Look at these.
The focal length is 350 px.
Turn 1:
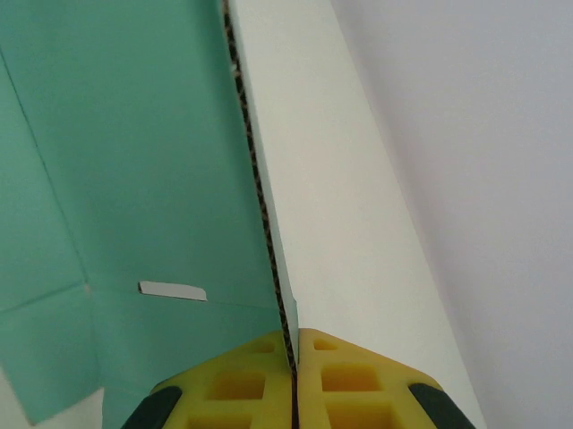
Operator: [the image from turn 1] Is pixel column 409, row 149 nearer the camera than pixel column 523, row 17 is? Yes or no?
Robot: No.
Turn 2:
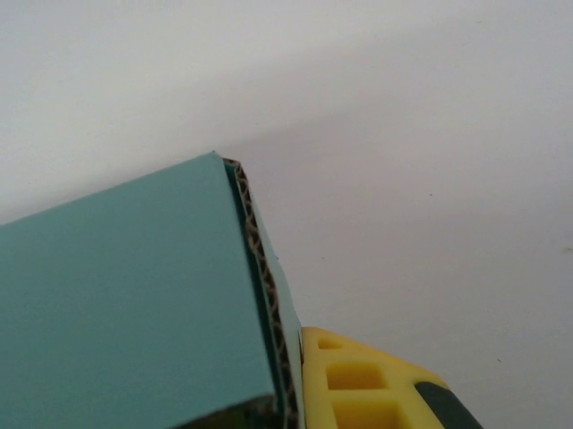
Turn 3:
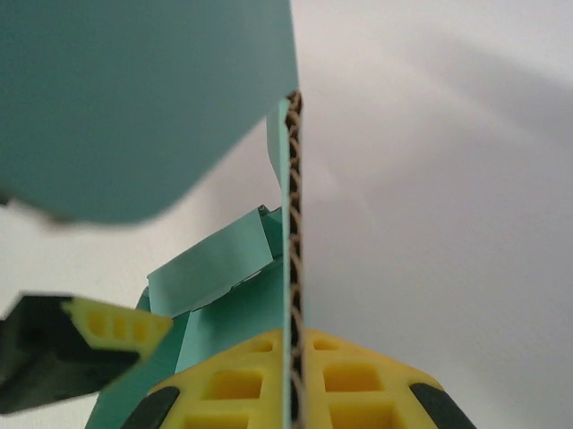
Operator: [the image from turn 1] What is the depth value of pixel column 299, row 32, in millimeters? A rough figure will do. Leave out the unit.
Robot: 366
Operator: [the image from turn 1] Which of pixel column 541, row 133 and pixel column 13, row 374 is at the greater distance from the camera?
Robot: pixel column 541, row 133
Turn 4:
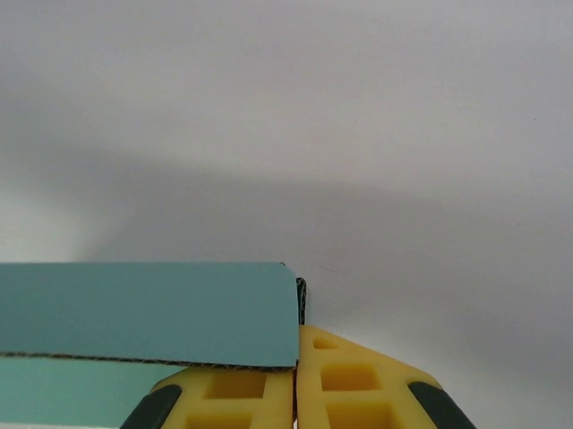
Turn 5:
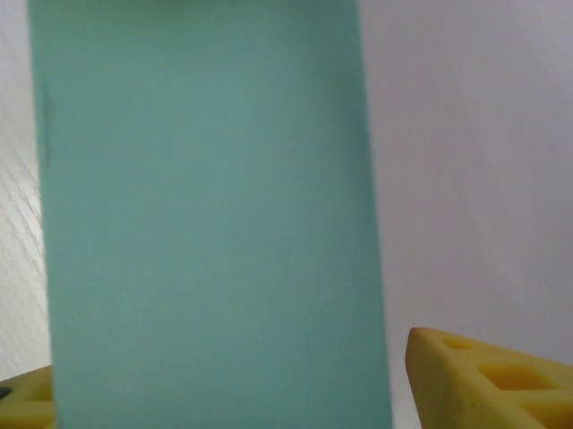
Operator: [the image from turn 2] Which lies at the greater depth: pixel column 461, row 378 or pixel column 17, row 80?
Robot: pixel column 17, row 80
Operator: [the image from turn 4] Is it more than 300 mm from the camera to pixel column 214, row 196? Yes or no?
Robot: No.
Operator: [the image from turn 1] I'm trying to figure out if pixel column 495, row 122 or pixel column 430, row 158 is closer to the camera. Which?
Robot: pixel column 495, row 122
